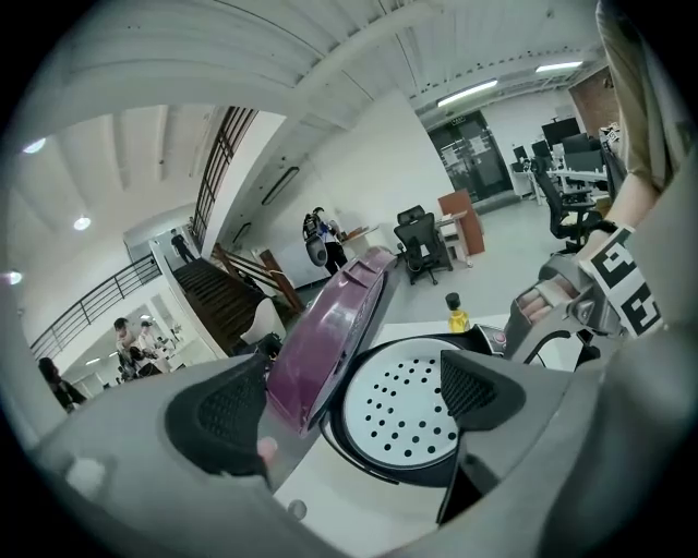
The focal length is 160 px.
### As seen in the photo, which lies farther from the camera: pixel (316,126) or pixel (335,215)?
pixel (335,215)

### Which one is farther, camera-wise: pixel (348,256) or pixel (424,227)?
pixel (348,256)

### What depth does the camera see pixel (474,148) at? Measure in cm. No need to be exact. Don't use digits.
two hundred sixty-seven centimetres

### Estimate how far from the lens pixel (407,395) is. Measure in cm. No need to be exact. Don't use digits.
twenty-five centimetres

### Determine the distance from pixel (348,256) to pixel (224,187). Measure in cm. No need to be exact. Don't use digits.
two hundred fifty-seven centimetres

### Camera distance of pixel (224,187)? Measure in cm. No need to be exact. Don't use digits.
two hundred twenty-four centimetres

